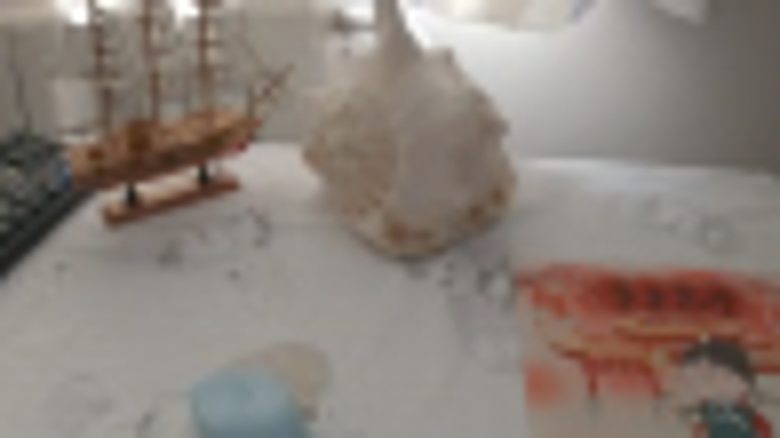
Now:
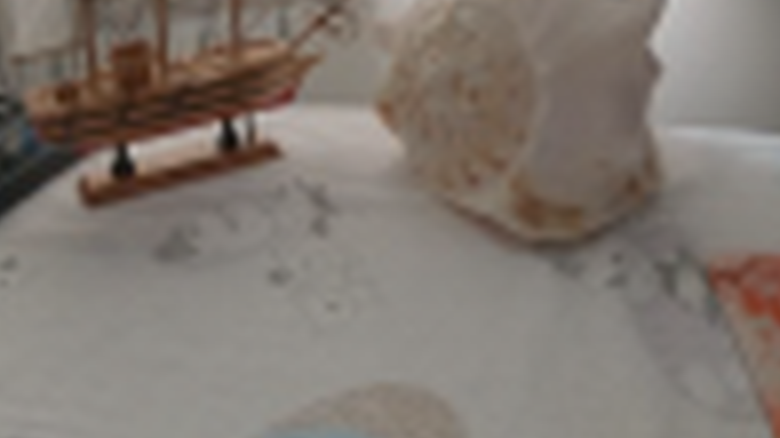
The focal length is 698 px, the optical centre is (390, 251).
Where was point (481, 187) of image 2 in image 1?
[366, 216]
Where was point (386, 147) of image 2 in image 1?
[309, 183]
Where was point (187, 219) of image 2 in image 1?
[176, 236]
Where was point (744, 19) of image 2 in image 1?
[626, 55]
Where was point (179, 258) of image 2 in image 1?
[172, 264]
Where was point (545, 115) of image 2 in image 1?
[405, 173]
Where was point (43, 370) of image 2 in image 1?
[92, 336]
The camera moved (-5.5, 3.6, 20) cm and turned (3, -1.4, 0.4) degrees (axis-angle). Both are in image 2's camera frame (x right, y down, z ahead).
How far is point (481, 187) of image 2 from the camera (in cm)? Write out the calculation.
Same point in image 1: (366, 216)
Lens distortion: small
Corrected for the turn = (366, 216) rotated by (-3, 1.4, -0.4) degrees = (383, 253)
Disparity in x = 383 - 481 = -98 px
Pixels from centre = 383 - 390 = -7 px
Depth = (focal length * move right - pixels from centre * move ahead) / disparity = (698 * (-5.5) - (-7) * 20) / (-98) = (-3839 - (-140)) / (-98) = -3699 / (-98) = 37.7 cm
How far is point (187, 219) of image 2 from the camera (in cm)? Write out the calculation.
Same point in image 1: (176, 236)
Lens distortion: small
Corrected for the turn = (176, 236) rotated by (-3, 1.4, -0.4) degrees = (194, 274)
Disparity in y = 274 - 219 = 55 px
Pixels from centre = 274 - 251 = 23 px
Depth = (focal length * move down - pixels from centre * move ahead) / disparity = (698 * 3.6 - 23 * 20) / 55 = (2512.8 - 460) / 55 = 2052.8 / 55 = 37.3 cm
